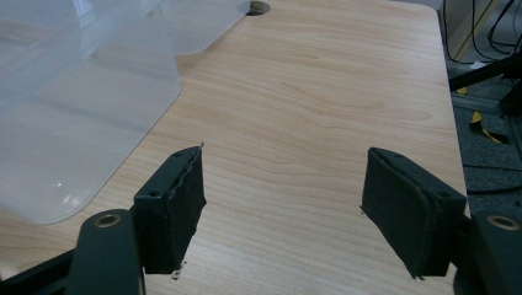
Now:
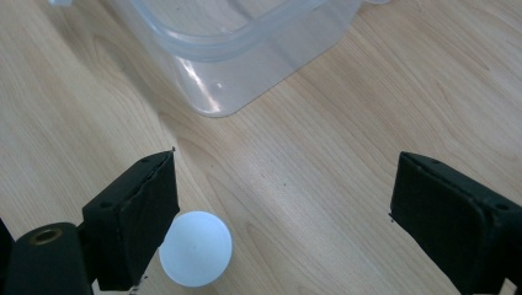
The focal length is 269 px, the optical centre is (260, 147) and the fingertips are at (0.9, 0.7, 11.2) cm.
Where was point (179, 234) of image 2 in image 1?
out of view
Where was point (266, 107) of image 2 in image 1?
[126, 179]
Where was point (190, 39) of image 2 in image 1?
out of view
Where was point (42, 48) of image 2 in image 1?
out of view
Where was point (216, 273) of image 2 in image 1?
out of view
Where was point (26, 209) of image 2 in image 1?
out of view
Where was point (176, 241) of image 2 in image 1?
out of view
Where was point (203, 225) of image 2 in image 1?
out of view
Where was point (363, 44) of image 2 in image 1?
[204, 85]
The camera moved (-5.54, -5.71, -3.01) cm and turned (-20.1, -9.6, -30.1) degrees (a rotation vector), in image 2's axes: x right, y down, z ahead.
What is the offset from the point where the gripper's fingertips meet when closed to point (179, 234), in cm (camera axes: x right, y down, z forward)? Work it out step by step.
Match in image 1: out of view, so can't triangulate
Depth by eye ≈ 15.2 cm
Right of the camera = (x - centre x) · depth / focal length = (179 - 260) · 15.2 / 269 = -4.6 cm
Down from the camera = (y - centre y) · depth / focal length = (234 - 147) · 15.2 / 269 = 4.9 cm
From the fingertips = (right, down, depth) - fingertips = (-4.6, 4.9, 15.2) - (0.9, 0.7, 11.2) = (-5.5, 4.2, 4.0) cm
Is that point where the fingertips would close? no
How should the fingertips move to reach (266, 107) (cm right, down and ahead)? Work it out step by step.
Match in image 1: (126, 179)
Lens distortion: small
With the camera's turn undone = (126, 179) rotated by (20.1, 9.6, 30.1) degrees = (197, 28)
Parallax in y = 28 - 107 = -79 px
Pixels from centre = 28 - 147 = -119 px
Depth = (focal length · move down - pixels from centre · move ahead) / parallax = (269 · (-5.71) - (-119) · (-3.01)) / (-79) = (-1535.99 - 358.19) / (-79) = -1894.18 / (-79) = 24.0 cm
Right of the camera = (x - centre x) · depth / focal length = (266 - 260) · 24.0 / 269 = 0.5 cm
Down from the camera = (y - centre y) · depth / focal length = (107 - 147) · 24.0 / 269 = -3.6 cm
From the fingertips = (right, down, depth) - fingertips = (0.5, -3.6, 24.0) - (0.9, 0.7, 11.2) = (-0.4, -4.3, 12.8) cm
Is that point where the fingertips would close? no
